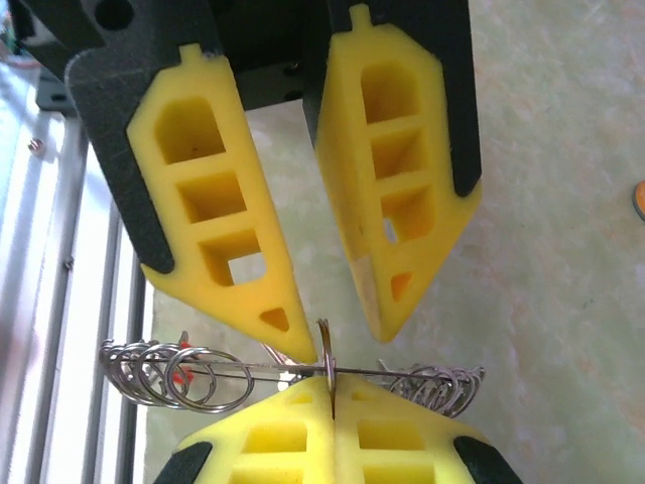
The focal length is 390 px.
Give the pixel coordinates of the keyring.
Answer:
(403,376)

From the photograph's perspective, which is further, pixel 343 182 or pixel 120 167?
pixel 343 182

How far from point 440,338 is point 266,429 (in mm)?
238

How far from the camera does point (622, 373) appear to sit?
297 millimetres

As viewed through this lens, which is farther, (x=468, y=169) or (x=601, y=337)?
(x=601, y=337)

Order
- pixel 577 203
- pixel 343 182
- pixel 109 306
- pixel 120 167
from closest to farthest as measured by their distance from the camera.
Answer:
1. pixel 120 167
2. pixel 343 182
3. pixel 109 306
4. pixel 577 203

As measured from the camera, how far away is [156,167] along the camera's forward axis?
2.68 inches

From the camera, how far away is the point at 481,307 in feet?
0.982

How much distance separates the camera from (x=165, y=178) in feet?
0.226

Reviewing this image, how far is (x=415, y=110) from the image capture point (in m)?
0.076

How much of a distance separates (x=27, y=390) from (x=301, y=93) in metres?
0.252

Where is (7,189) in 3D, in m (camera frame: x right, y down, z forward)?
(-0.228, -0.039, 0.279)

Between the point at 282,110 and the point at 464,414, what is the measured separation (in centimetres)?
27.5

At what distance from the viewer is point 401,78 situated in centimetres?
7.5

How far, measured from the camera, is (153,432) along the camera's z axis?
0.240 m

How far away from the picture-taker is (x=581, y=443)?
0.900 ft

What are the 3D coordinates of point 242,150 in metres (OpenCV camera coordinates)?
(-0.015, -0.016, 0.070)

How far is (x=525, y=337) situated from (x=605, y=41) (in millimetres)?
356
